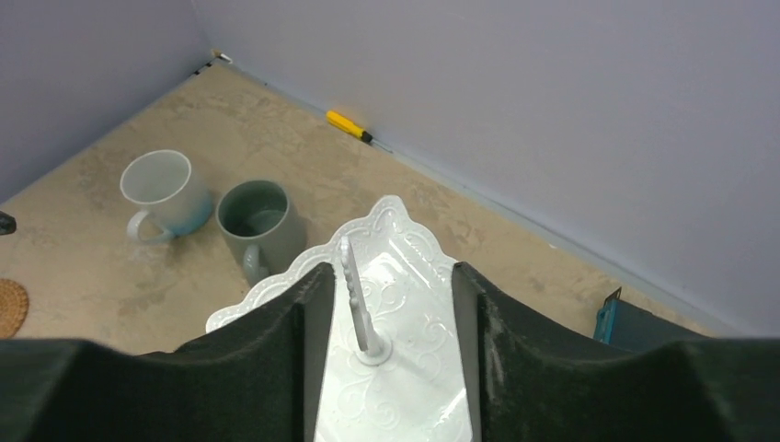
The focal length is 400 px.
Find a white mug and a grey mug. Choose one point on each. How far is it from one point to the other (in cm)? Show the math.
White mug: at (161, 184), depth ≈ 56.0 cm
Grey mug: at (258, 220), depth ≈ 56.2 cm
Gap in the image plane ≈ 14.7 cm
Depth gap = 56.2 − 56.0 = 0.2 cm
Straight-line distance = √(gap in the image plane² + depth gap²) = √(14.7² + 0.2²) = 14.7 cm
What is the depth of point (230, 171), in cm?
62.4
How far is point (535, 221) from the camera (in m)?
0.60
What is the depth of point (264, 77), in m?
0.75
